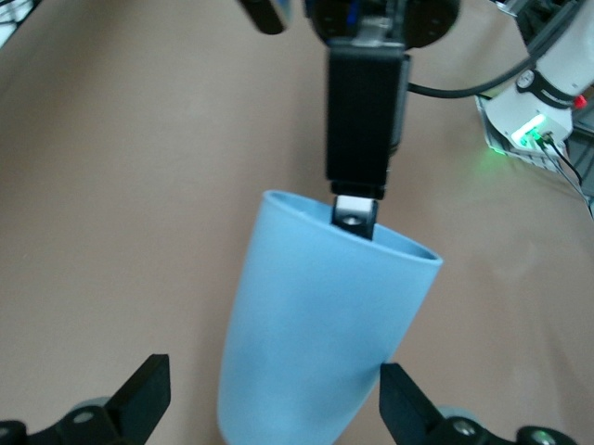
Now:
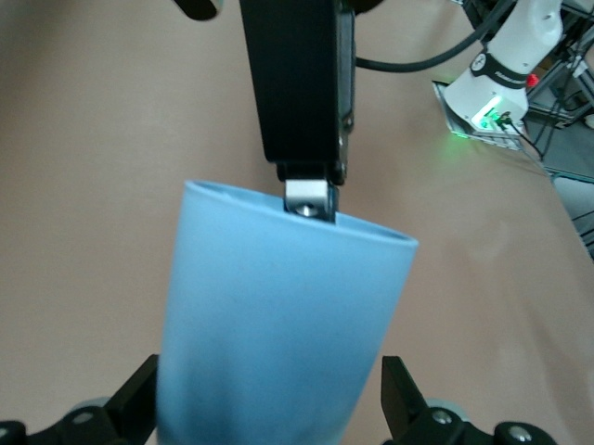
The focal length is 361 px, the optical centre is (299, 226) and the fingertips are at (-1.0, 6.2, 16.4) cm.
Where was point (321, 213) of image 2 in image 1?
[363, 224]
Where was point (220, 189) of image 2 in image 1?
[285, 198]
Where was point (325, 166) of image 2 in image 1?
[372, 187]
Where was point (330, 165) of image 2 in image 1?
[377, 187]
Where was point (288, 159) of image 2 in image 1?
[343, 180]
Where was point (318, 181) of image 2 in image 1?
[365, 198]
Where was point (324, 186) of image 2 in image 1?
[369, 203]
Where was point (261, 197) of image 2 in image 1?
[313, 204]
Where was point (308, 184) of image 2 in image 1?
[357, 200]
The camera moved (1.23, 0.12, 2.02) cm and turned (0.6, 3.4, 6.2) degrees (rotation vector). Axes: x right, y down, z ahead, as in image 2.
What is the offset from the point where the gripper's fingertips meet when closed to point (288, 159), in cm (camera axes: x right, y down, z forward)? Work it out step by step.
In image 1: (343, 180)
Lens distortion: small
Without the rotation = (343, 180) rotated by (-0.6, -3.4, -6.2) degrees = (316, 181)
Disparity in x = 316 - 288 = 28 px
Pixels from centre = 316 - 299 = 17 px
Depth = (focal length * move right - pixels from centre * move ahead) / disparity = (361 * 1.23 - 17 * 2.02) / 28 = (444.03 - 34.34) / 28 = 409.69 / 28 = 14.6 cm
Right of the camera = (x - centre x) * depth / focal length = (288 - 299) * 14.6 / 361 = -0.4 cm
Down from the camera = (y - centre y) * depth / focal length = (159 - 226) * 14.6 / 361 = -2.7 cm
From the fingertips = (right, down, depth) - fingertips = (-0.4, -2.7, 14.6) - (-1.0, 6.2, 16.4) = (0.6, -8.9, -1.8) cm
If I closed now, would that point be between the fingertips? no
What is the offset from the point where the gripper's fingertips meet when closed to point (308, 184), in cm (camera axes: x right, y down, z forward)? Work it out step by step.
In image 1: (357, 200)
Lens distortion: small
Without the rotation = (357, 200) rotated by (-0.6, -3.4, -6.2) degrees = (332, 199)
Disparity in x = 332 - 308 = 24 px
Pixels from centre = 332 - 299 = 33 px
Depth = (focal length * move right - pixels from centre * move ahead) / disparity = (361 * 1.23 - 33 * 2.02) / 24 = (444.03 - 66.66) / 24 = 377.37 / 24 = 15.7 cm
Right of the camera = (x - centre x) * depth / focal length = (308 - 299) * 15.7 / 361 = 0.4 cm
Down from the camera = (y - centre y) * depth / focal length = (184 - 226) * 15.7 / 361 = -1.8 cm
From the fingertips = (right, down, depth) - fingertips = (0.4, -1.8, 15.7) - (-1.0, 6.2, 16.4) = (1.4, -8.0, -0.7) cm
If I closed now, would that point be between the fingertips? no
